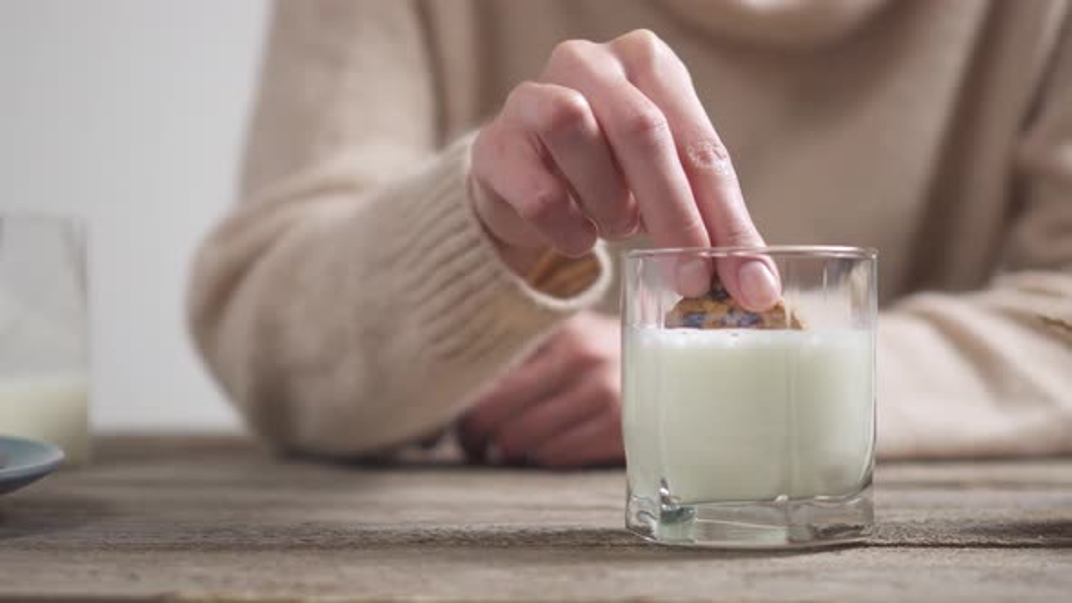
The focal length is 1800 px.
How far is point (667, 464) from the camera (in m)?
0.562
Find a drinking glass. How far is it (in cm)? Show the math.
Position in the image: (753, 404)
Edges: (734, 545), (767, 247)
Apparent size = sqrt((767 - 734)**2 + (545 - 247)**2) = 300 px
True size ~ 9.2 cm
Distance = focal length * true size / apparent size = 1800 * 9.2 / 300 = 55.2 cm
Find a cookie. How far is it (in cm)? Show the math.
Position in the image: (727, 313)
Edges: (669, 311), (798, 318)
Apparent size = sqrt((798 - 669)**2 + (318 - 311)**2) = 129 px
True size ~ 4.0 cm
Distance = focal length * true size / apparent size = 1800 * 4.0 / 129 = 55.8 cm
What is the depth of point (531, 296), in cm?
72.9
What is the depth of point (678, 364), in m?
0.557
